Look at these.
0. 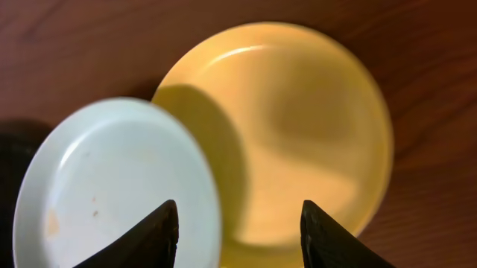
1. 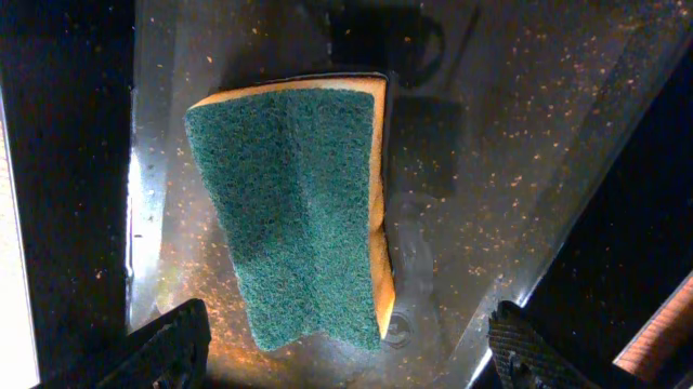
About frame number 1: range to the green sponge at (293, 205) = 10.8 centimetres.
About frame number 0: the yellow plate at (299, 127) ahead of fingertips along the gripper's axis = 10.6 centimetres.
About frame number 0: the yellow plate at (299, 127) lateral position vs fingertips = Right 4.9 centimetres.
